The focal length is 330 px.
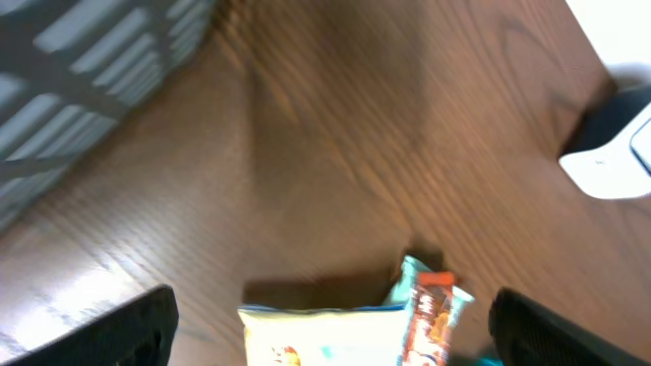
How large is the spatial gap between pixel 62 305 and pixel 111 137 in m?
0.124

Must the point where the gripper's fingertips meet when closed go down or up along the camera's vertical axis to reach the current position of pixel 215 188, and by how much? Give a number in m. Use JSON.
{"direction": "up", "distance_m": 0.030}

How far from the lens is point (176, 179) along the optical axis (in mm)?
253

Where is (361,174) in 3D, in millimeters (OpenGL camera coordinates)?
(32, 8, -309)

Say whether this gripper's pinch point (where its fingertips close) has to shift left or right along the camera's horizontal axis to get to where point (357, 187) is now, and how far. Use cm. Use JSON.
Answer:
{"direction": "right", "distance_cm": 2.9}

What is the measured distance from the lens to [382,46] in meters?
0.309

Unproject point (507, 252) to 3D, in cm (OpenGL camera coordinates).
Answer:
(20.8, -8.0, -38.0)

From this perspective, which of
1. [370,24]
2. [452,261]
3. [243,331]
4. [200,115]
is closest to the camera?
[200,115]

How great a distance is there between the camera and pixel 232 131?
0.873 feet

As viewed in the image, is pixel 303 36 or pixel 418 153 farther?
pixel 418 153

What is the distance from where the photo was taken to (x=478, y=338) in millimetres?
371

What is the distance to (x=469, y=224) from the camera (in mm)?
358

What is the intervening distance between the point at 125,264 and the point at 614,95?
56.4 centimetres

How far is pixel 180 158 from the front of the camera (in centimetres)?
25.4

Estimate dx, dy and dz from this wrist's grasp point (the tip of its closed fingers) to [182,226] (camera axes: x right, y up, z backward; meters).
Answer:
(-0.112, 0.000, -0.162)

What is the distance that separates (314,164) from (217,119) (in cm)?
8.9

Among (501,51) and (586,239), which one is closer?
(501,51)

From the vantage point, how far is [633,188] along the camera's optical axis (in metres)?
0.368

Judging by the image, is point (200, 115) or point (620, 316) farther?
point (620, 316)

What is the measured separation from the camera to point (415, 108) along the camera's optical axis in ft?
1.068

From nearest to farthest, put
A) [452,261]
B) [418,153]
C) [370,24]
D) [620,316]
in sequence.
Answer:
1. [370,24]
2. [418,153]
3. [452,261]
4. [620,316]

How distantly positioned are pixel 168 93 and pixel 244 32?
0.078 meters

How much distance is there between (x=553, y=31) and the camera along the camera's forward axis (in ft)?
1.264

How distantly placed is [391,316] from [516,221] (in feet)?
0.690

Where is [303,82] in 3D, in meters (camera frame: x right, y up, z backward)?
(-0.021, 0.087, -0.284)

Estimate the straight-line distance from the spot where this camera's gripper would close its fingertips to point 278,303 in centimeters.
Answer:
20.9

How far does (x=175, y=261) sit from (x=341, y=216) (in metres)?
0.143
